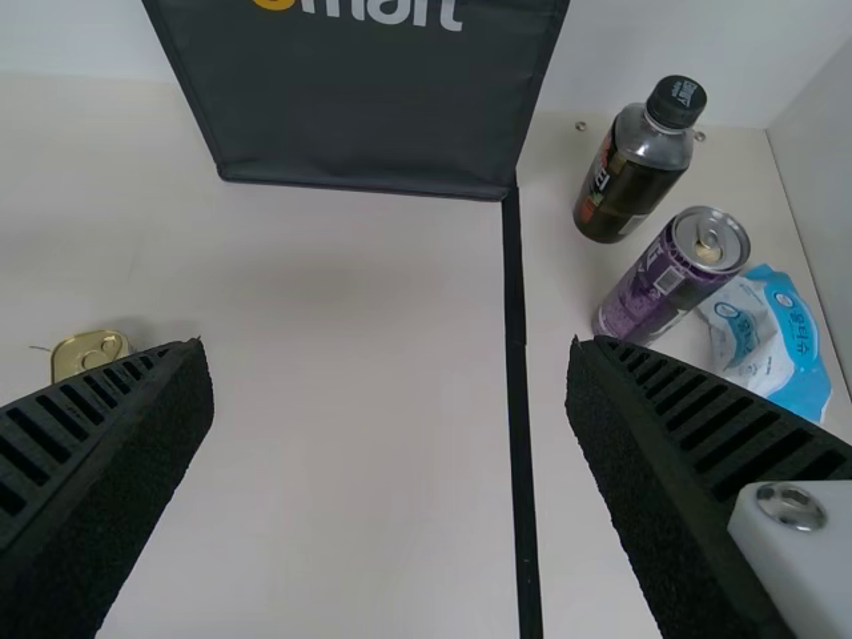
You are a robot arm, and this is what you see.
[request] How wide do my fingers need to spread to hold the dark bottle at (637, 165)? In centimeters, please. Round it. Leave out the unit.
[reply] 7
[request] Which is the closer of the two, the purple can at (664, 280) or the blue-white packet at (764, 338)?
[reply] purple can
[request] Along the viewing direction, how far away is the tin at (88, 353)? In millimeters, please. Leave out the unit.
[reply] 397
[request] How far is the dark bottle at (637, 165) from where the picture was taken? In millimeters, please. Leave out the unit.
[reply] 430
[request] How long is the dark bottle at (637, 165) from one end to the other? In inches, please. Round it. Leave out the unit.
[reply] 6
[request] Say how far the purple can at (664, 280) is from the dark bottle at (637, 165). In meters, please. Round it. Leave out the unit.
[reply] 0.12
